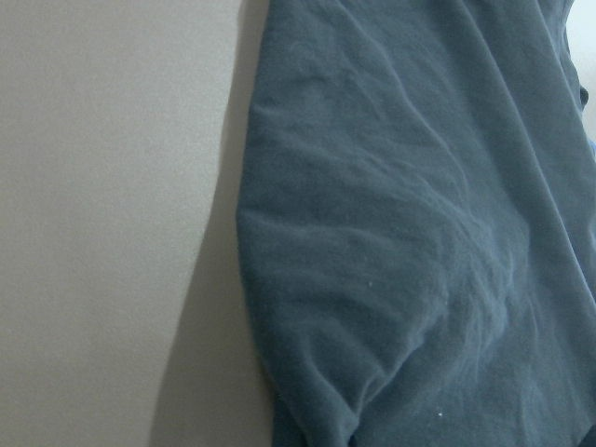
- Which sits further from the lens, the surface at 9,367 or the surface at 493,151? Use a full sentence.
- Seen from the camera, of the surface at 493,151 and the surface at 9,367 the further one is the surface at 493,151.
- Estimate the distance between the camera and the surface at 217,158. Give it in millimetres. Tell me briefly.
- The surface at 217,158 is at a depth of 177 millimetres.
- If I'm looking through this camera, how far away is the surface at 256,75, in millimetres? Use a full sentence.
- The distance between the lens and the surface at 256,75 is 194 millimetres.
